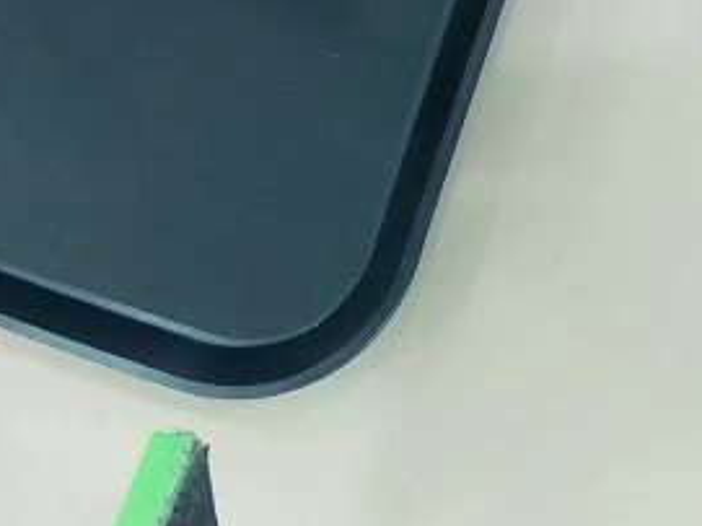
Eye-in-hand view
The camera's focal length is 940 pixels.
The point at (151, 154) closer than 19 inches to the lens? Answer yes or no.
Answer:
yes
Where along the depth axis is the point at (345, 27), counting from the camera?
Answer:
11.4 inches
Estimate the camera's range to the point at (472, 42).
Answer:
11.1 inches
